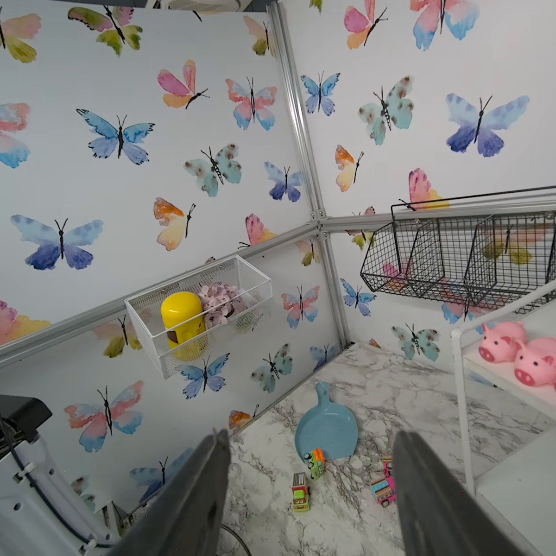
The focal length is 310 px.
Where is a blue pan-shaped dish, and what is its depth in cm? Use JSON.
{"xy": [326, 427], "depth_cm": 72.7}
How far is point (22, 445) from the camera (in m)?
0.29
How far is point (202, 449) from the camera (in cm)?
8.7
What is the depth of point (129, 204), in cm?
68.1
